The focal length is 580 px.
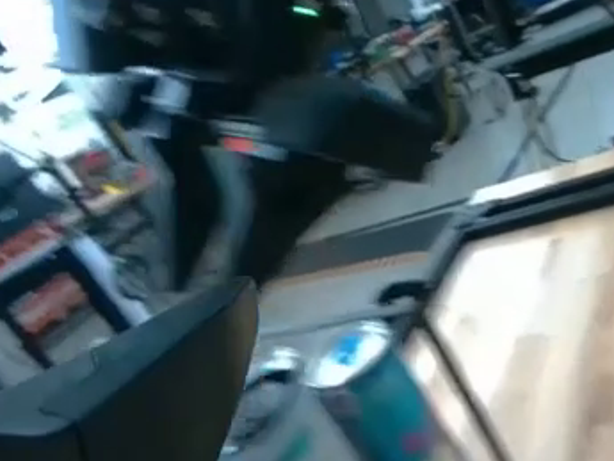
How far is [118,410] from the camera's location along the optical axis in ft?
0.228

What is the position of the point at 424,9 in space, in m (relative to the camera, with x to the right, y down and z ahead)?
(0.984, -1.855, 4.670)

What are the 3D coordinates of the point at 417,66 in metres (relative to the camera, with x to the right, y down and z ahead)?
(0.931, -1.380, 4.723)

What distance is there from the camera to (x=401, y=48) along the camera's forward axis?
473.4cm

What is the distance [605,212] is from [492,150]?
3464mm

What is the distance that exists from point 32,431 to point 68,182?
12.191 feet

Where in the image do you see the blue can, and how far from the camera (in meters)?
(385, 401), 0.309 meters

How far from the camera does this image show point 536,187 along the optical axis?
0.818 m

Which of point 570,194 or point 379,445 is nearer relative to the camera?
point 379,445

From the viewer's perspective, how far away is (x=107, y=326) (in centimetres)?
386.5

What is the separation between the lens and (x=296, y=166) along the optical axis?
0.786ft

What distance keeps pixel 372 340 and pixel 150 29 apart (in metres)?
0.196

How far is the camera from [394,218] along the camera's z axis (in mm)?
3830

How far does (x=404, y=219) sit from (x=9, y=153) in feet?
7.411

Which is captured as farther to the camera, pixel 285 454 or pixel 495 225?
pixel 495 225

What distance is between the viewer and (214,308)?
94mm

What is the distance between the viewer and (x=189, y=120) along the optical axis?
0.928 ft

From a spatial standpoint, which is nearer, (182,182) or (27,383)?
(27,383)
